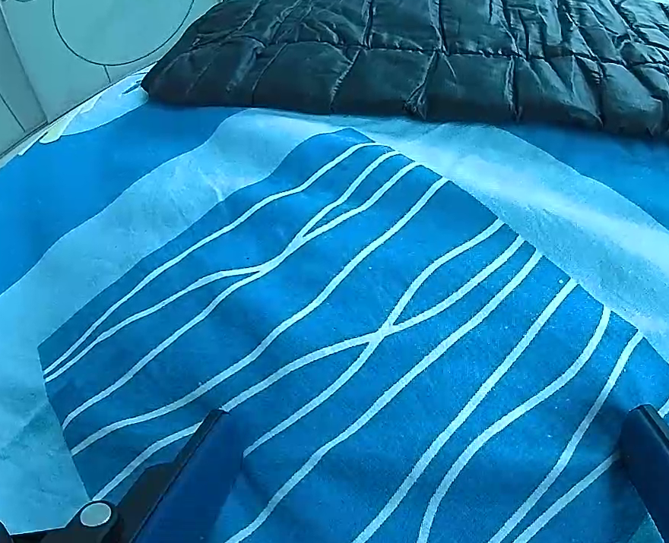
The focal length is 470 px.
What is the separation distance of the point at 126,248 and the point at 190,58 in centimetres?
11.4

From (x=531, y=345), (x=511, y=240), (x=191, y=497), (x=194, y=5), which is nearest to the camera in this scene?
(x=191, y=497)

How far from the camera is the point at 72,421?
113 millimetres

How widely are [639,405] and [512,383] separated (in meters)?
0.031

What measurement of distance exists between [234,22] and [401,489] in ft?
0.786

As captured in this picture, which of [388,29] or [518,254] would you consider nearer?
[518,254]

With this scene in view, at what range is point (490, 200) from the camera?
0.446 ft

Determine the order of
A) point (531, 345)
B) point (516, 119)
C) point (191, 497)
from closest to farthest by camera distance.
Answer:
point (191, 497)
point (531, 345)
point (516, 119)

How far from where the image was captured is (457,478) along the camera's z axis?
0.294 ft

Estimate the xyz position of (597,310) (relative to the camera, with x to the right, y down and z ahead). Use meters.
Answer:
(0.068, 0.010, 0.106)

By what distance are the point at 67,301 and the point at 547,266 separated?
0.153 meters

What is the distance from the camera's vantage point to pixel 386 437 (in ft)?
0.322

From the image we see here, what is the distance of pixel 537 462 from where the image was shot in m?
0.088

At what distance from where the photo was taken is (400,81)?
0.570ft

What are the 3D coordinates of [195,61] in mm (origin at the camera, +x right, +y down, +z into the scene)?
(-73, -102, 206)

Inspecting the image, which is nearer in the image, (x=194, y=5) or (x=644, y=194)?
(x=644, y=194)

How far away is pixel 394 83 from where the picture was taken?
0.569 feet

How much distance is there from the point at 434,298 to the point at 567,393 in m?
0.042

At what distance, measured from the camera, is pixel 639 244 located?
0.378 feet

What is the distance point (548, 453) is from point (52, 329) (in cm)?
15.1

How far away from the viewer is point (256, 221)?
5.72 inches

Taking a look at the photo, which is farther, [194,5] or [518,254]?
[194,5]

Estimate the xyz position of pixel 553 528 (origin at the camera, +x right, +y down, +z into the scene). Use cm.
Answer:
(4.3, 5.5, 7.8)
